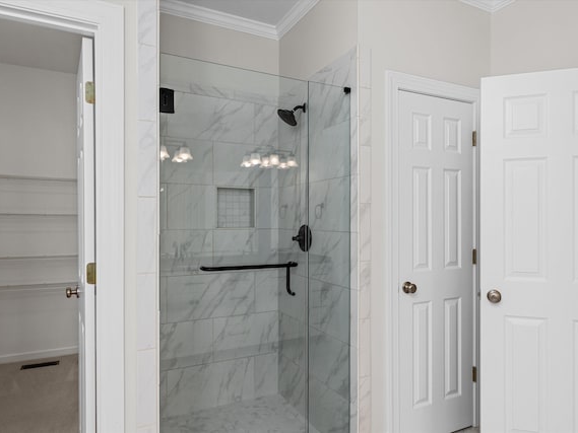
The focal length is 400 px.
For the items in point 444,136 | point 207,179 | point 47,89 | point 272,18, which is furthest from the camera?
point 47,89

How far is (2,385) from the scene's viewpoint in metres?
3.40

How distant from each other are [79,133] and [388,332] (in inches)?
75.5

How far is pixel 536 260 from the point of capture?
2027mm

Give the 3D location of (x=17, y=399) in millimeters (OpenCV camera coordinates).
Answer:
(-2074, 1400, 3143)

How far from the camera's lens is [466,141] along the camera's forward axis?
251 centimetres

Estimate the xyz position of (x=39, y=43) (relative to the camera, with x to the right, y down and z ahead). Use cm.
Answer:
(-212, -148, 348)

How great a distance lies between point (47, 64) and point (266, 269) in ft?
10.9

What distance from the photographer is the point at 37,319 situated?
161 inches

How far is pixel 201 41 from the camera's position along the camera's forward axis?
2.94 metres

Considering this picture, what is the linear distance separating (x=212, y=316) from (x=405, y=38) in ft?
6.30

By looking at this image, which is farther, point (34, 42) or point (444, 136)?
point (34, 42)

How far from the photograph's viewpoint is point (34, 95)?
4078mm

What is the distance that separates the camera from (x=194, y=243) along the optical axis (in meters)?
2.03

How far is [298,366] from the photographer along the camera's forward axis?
7.69 feet

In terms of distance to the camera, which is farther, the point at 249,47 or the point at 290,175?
the point at 249,47

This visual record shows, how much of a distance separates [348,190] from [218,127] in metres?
0.79

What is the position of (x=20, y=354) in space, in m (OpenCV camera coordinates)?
(-2.62, 1.35, 4.01)

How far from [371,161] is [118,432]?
177 centimetres

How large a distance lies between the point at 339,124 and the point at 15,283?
3.63m

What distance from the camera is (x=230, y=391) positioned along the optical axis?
220 cm

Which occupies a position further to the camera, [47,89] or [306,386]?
[47,89]

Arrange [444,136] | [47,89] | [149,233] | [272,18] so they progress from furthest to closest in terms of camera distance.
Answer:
[47,89] → [272,18] → [444,136] → [149,233]
